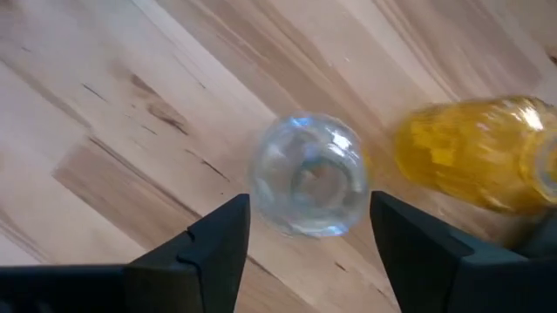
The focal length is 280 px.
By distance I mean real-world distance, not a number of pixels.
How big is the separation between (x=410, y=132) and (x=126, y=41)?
0.20 m

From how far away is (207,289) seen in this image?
0.06m

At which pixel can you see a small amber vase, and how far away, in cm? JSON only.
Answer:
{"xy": [475, 156], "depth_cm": 13.7}

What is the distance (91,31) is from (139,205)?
11.7cm

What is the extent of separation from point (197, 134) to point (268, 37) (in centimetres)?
8.2

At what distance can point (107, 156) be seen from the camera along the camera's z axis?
193mm

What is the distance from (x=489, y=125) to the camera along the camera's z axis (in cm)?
13.7

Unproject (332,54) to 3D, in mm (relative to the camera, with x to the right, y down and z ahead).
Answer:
(38, -72, 199)

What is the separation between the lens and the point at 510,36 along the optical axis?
20.8cm

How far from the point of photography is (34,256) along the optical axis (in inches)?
7.70

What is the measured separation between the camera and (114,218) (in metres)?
0.20

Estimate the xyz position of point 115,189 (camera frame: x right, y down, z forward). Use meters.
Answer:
(-0.112, 0.023, 0.196)

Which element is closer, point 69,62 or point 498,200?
point 498,200

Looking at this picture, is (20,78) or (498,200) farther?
(20,78)

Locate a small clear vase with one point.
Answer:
(307,176)

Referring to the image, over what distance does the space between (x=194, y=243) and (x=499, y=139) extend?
143mm

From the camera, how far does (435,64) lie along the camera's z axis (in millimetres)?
206

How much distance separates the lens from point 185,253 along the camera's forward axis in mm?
62
